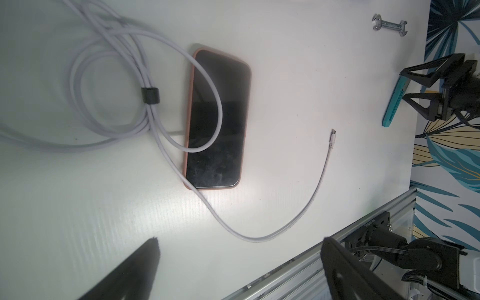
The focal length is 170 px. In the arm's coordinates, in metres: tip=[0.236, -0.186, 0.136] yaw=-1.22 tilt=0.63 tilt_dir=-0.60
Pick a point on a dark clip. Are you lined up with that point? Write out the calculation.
Dark clip: at (150, 95)
Spot straight below the gripper: (190, 186)
Gap right in the picture ≈ -0.034 m
Gap up in the picture ≈ 0.089 m
Picture right, in the arm's axes = (cos(yaw), sin(yaw)) = (cos(-1.22), sin(-1.22)) = (0.344, -0.939)
Picture up, in the arm's axes = (-sin(yaw), cos(yaw)) = (0.939, 0.344)
Move = gap right × picture right + gap up × picture up = -0.034 × (0.344, -0.939) + 0.089 × (0.939, 0.344) = (0.072, 0.063) m
Goal = tip + move = (0.236, -0.186) + (0.072, 0.063) = (0.308, -0.123) m
Length of the move = √(0.072² + 0.063²) = 0.096 m
Lined up (within 0.02 m)? 0.096 ≥ 0.02, so no
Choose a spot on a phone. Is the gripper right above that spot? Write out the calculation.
Phone: at (228, 161)
Spot straight below the gripper: (190, 186)
Gap right in the picture ≈ 0.049 m
Gap up in the picture ≈ 0.021 m
Picture right, in the arm's axes = (cos(yaw), sin(yaw)) = (cos(-1.22), sin(-1.22)) = (0.344, -0.939)
Picture up, in the arm's axes = (-sin(yaw), cos(yaw)) = (0.939, 0.344)
Move = gap right × picture right + gap up × picture up = 0.049 × (0.344, -0.939) + 0.021 × (0.939, 0.344) = (0.037, -0.039) m
Goal = tip + move = (0.236, -0.186) + (0.037, -0.039) = (0.273, -0.225) m
Length of the move = √(0.037² + (-0.039)²) = 0.054 m
Lined up (within 0.02 m)? 0.054 ≥ 0.02, so no
